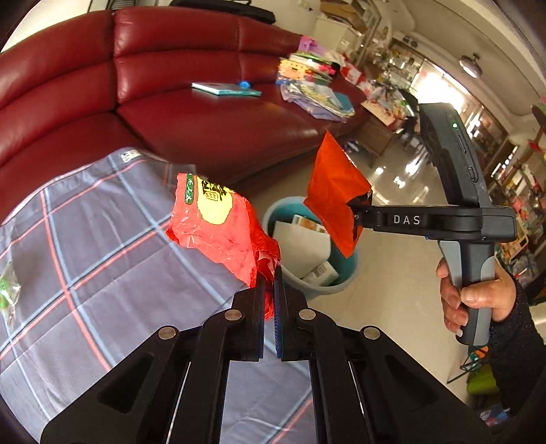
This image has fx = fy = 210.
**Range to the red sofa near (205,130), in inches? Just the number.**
23

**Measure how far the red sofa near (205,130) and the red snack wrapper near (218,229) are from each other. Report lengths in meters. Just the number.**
0.55

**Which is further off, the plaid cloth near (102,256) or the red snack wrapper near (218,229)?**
plaid cloth

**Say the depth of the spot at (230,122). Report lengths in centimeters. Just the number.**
66

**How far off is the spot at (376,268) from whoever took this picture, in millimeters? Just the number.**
1013

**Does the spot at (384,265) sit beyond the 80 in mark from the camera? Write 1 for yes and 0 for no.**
0

